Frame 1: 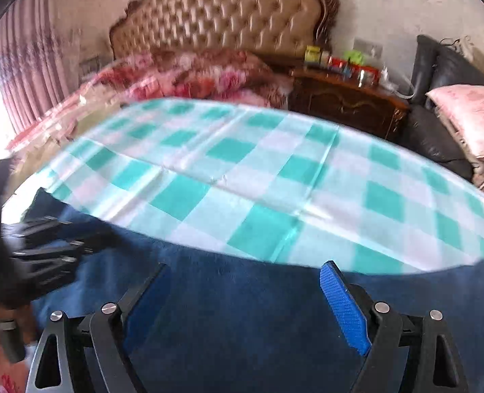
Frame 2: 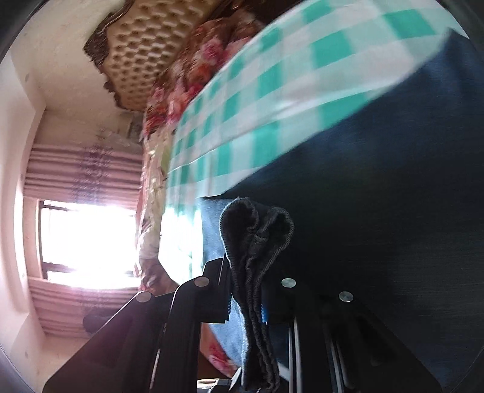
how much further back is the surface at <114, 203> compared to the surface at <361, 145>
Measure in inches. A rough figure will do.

79 inches

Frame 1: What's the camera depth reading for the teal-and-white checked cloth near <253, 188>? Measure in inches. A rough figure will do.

10 inches

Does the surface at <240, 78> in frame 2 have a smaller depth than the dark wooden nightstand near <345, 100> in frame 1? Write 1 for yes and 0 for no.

1

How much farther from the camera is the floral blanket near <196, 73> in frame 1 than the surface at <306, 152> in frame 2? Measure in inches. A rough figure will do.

24 inches

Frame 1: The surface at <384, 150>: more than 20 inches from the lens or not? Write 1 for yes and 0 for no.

0

